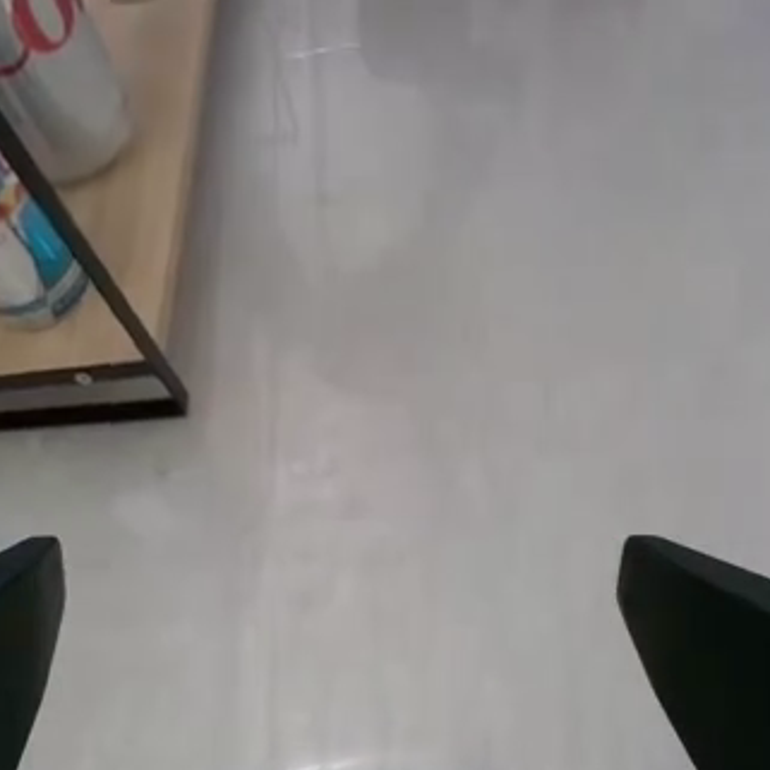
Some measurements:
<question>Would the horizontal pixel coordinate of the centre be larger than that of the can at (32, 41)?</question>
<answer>yes</answer>
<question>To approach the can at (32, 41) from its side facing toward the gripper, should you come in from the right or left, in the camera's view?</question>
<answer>right</answer>
